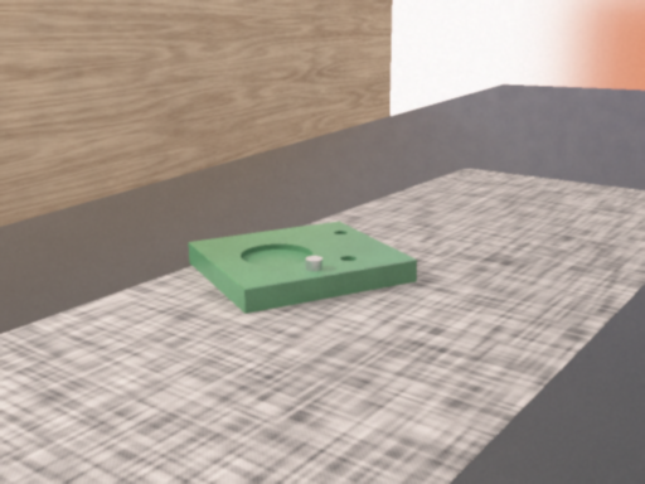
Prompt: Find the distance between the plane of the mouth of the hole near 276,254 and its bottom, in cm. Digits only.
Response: 0.4

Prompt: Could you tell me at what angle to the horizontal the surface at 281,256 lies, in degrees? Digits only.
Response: 0

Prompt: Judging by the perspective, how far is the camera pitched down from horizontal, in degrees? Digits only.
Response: 17

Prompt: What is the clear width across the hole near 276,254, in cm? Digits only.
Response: 4.3

